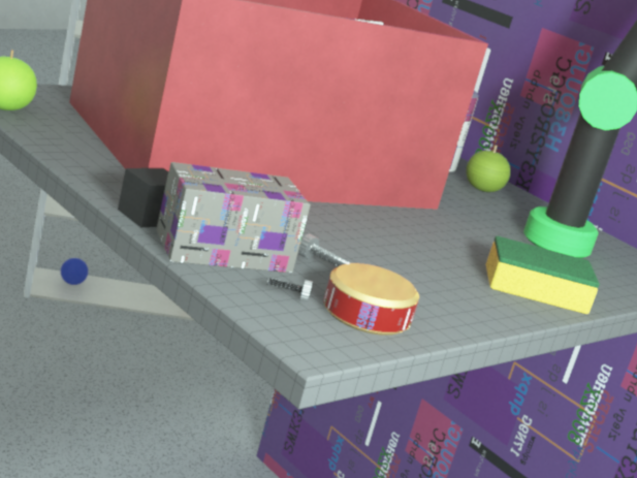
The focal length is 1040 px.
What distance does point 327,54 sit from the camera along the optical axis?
3.806 feet

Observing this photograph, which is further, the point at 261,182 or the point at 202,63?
the point at 202,63

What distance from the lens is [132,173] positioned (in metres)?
1.036

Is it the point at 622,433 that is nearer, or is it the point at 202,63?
the point at 202,63

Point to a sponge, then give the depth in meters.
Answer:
[541, 275], 1.104 meters

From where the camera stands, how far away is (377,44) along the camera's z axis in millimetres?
1185

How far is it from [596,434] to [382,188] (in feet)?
1.685

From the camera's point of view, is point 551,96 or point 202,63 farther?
point 551,96

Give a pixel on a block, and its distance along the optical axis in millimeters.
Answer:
(142, 195), 1026 millimeters

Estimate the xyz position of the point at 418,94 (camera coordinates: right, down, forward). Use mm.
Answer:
(120, -174, 1242)

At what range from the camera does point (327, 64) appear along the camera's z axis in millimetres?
1166

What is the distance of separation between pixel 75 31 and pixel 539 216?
1.335 m

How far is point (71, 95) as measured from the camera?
4.446 feet

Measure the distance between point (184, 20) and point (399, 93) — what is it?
0.289 m

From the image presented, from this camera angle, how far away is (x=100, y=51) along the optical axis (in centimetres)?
126.4

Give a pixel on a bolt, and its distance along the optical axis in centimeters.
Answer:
(313, 249), 105.7 centimeters

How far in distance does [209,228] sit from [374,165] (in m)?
0.342

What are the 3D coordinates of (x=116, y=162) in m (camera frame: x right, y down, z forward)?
(-0.231, -0.087, 1.192)

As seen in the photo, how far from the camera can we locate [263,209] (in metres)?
0.981

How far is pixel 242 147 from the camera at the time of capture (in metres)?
1.161
